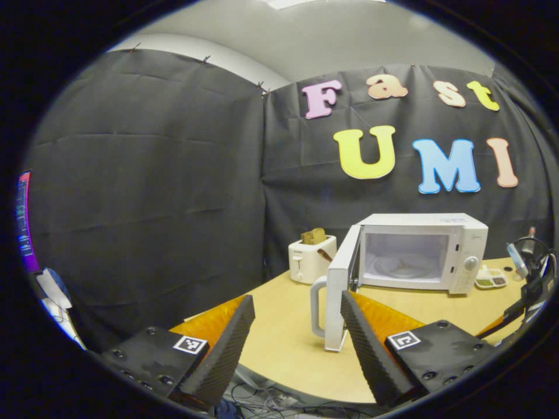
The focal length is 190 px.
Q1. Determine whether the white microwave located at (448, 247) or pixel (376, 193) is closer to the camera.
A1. The white microwave located at (448, 247) is closer.

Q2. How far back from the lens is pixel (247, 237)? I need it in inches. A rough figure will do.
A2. The camera is 43 in from pixel (247, 237).

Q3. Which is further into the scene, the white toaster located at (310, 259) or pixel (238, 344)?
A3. The white toaster located at (310, 259) is the farther one.

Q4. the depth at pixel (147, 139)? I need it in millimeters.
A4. Estimated at 658 mm.

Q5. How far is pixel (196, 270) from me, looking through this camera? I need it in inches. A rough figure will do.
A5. The camera is 33 in from pixel (196, 270).

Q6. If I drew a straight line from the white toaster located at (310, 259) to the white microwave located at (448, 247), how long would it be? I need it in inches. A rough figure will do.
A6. Somewhere around 19 in.

